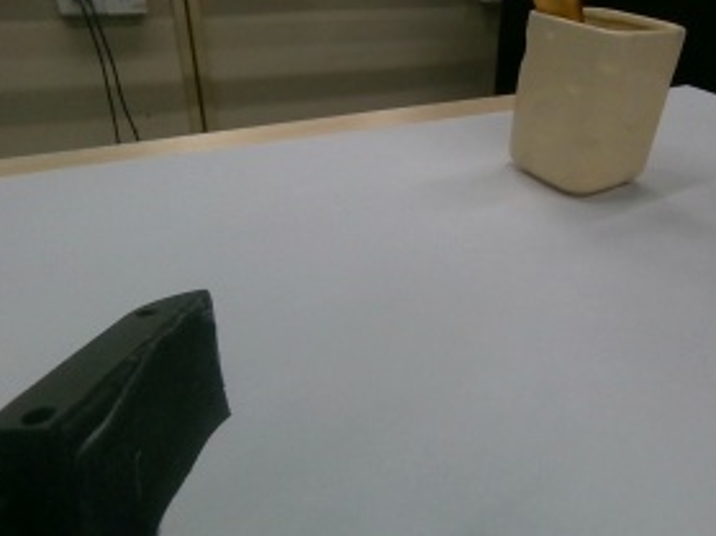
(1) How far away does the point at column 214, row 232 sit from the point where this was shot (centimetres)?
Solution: Along the camera's viewing axis, the point at column 214, row 232 is 32.6 cm out.
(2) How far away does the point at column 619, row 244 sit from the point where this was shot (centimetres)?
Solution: Along the camera's viewing axis, the point at column 619, row 244 is 31.9 cm out.
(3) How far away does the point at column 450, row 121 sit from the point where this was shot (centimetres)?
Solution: Along the camera's viewing axis, the point at column 450, row 121 is 49.7 cm out.
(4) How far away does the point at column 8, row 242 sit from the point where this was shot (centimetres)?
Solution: Along the camera's viewing axis, the point at column 8, row 242 is 31.3 cm out.
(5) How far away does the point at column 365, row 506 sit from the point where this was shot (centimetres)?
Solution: Along the camera's viewing axis, the point at column 365, row 506 is 17.9 cm out.
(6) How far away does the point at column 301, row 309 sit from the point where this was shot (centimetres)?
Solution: Along the camera's viewing axis, the point at column 301, row 309 is 26.6 cm out.
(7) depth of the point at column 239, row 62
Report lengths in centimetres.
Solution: The distance between the lens and the point at column 239, row 62 is 149.3 cm.
